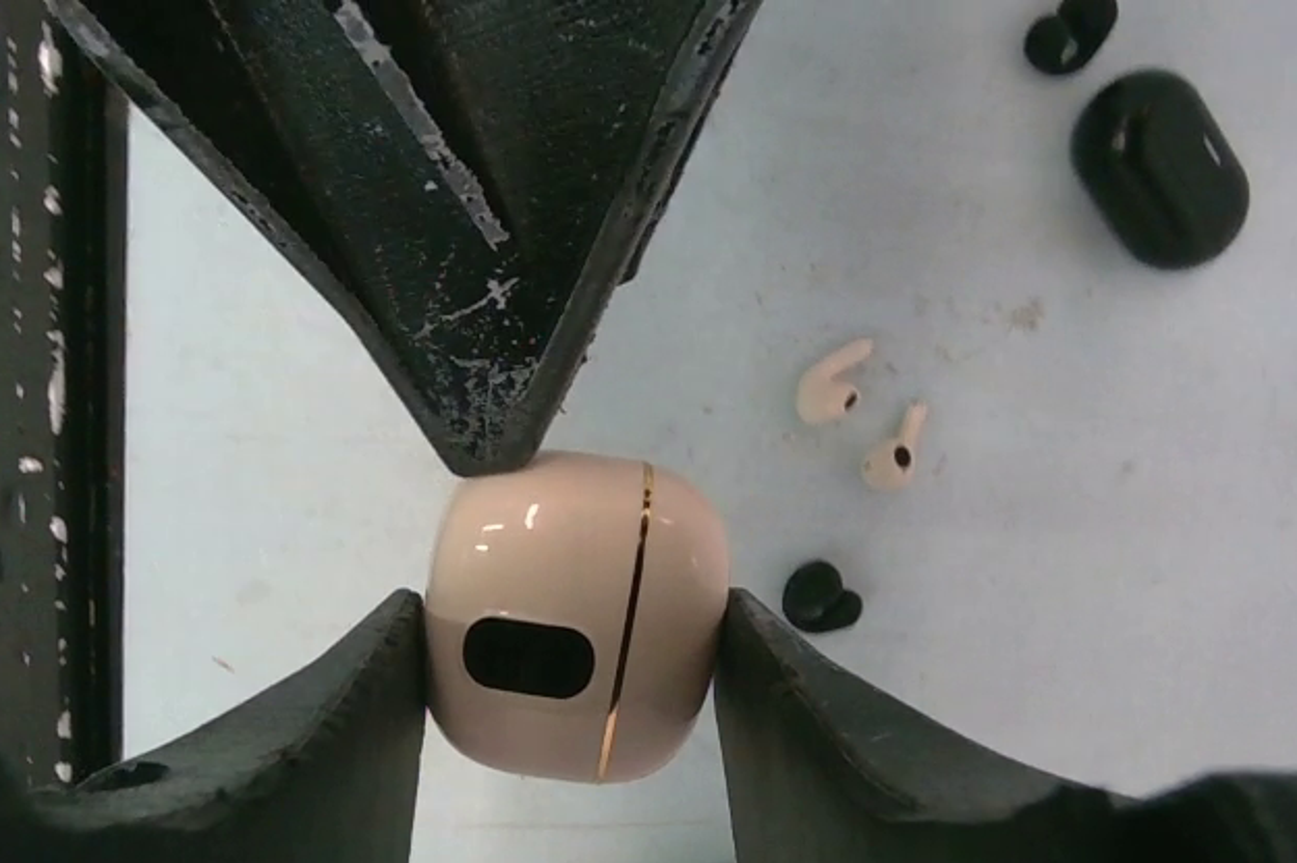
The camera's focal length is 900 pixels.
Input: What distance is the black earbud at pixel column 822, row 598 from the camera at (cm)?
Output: About 28.0 cm
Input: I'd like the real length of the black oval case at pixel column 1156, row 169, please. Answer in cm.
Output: About 6.3 cm
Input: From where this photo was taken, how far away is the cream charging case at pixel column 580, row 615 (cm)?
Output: About 12.4 cm
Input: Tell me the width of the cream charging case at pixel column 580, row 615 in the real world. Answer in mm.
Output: About 42 mm
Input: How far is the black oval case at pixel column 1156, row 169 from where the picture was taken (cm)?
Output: About 26.3 cm
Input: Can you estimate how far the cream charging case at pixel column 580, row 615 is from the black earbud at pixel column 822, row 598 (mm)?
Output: About 175 mm
